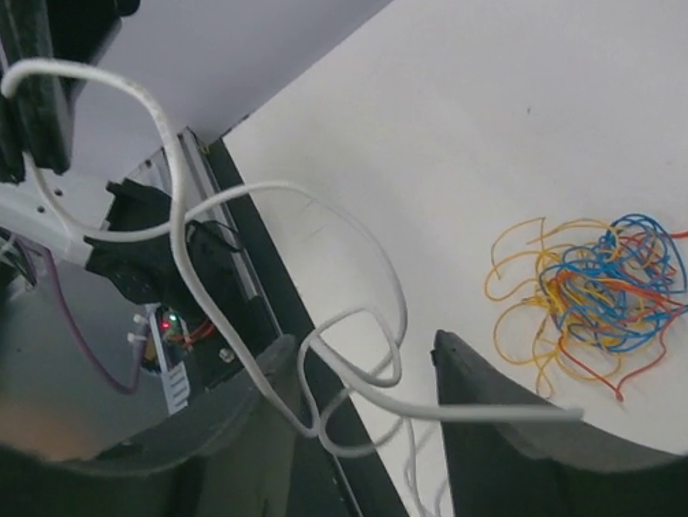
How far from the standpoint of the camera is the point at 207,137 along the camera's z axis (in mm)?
788

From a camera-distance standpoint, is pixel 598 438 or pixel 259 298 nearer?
pixel 598 438

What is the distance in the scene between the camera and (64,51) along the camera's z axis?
0.434ft

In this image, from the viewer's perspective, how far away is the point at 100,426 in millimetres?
554

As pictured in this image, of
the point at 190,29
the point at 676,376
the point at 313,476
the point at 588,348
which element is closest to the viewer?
the point at 676,376

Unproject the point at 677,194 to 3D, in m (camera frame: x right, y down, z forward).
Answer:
(0.241, -0.046, 0.373)

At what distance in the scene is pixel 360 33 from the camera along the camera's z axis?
2.215 feet

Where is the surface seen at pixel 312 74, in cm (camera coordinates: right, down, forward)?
(-3.9, -23.0, 68.1)

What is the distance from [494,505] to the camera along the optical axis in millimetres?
81

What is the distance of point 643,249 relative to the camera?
14.37 inches

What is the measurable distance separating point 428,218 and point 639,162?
0.569 ft

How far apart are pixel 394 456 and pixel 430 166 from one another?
26.6cm

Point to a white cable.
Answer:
(508, 415)

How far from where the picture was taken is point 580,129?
442mm

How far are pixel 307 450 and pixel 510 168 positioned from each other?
0.952 ft

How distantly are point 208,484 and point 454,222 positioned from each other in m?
0.41

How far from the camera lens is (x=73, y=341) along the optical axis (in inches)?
25.47

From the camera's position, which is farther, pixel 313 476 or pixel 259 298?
pixel 259 298
